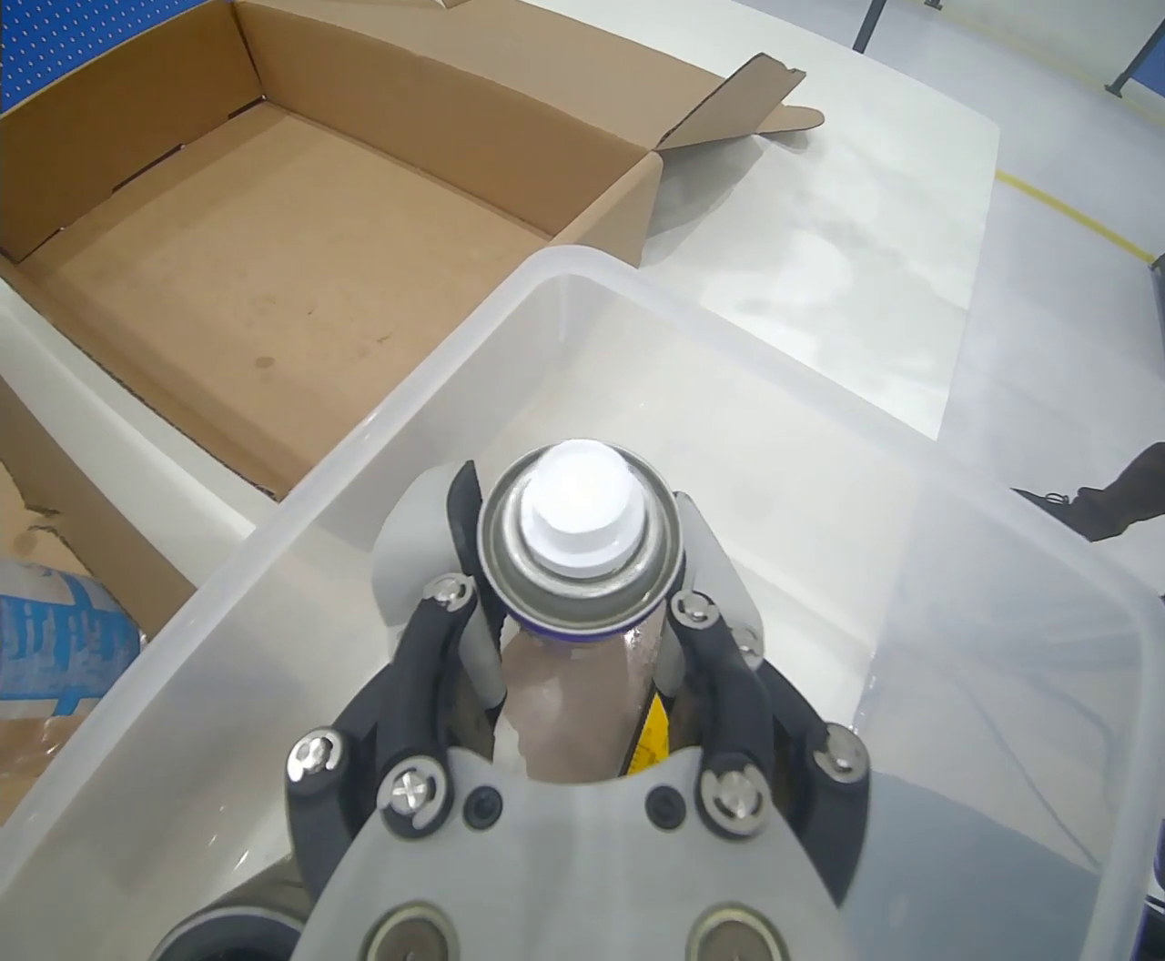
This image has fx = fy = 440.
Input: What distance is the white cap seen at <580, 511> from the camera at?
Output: That's 0.09 m.
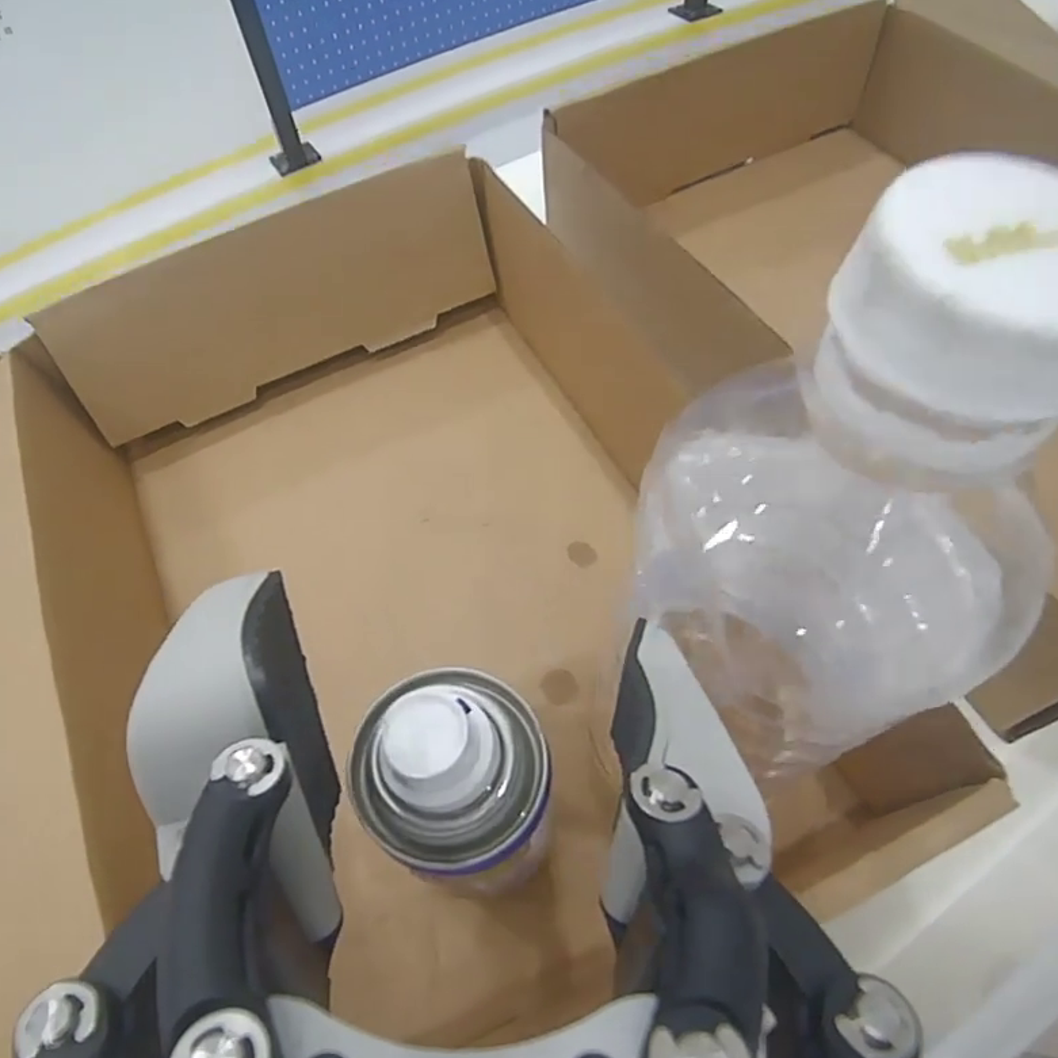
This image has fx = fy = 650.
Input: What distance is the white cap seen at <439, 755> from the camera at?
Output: That's 0.12 m.
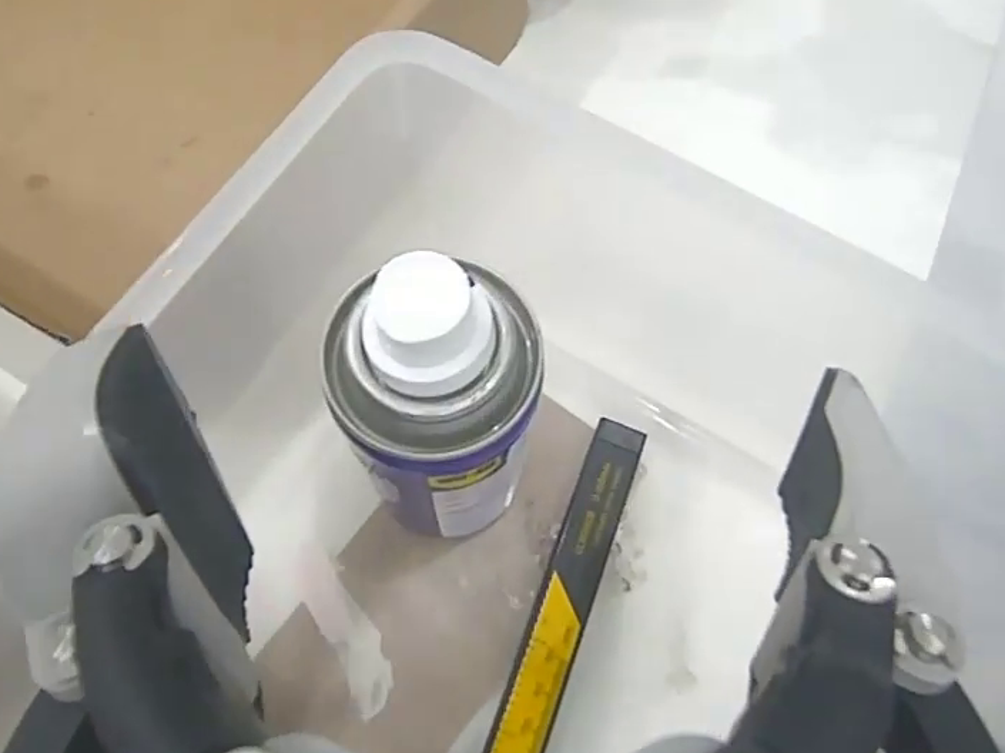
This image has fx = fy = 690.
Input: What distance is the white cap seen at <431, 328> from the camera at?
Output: That's 0.11 m.
